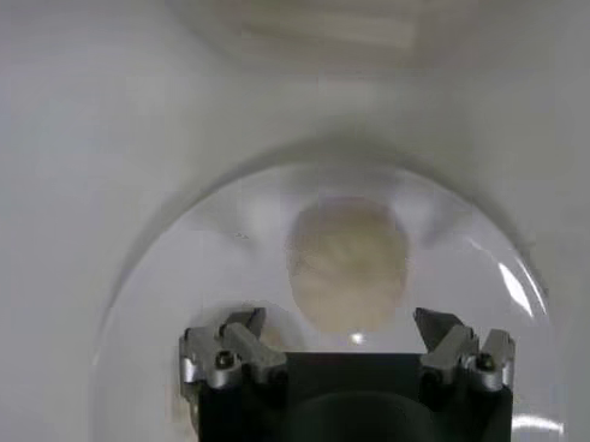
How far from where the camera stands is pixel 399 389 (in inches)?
5.50

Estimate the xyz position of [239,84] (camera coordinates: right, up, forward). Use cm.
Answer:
(-4.0, 9.9, 29.0)

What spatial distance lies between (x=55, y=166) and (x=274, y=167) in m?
0.15

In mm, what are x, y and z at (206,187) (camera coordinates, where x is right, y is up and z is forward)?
(-62, 23, 285)

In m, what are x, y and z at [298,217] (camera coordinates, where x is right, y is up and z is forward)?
(0.003, 0.002, 0.275)

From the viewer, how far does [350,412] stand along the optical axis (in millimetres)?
125

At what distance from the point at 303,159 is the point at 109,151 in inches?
5.35

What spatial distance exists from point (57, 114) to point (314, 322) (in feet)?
0.76

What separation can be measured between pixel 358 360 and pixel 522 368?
19.5 centimetres

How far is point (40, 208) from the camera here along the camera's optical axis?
0.28 meters

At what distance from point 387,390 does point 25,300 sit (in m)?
0.26

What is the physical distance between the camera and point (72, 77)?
28.8cm

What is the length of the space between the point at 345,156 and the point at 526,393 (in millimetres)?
221

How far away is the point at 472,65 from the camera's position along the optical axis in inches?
11.59

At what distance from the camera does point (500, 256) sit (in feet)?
0.92

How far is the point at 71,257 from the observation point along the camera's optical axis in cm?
28.0

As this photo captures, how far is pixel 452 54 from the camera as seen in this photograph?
0.966 feet

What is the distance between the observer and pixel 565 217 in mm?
289
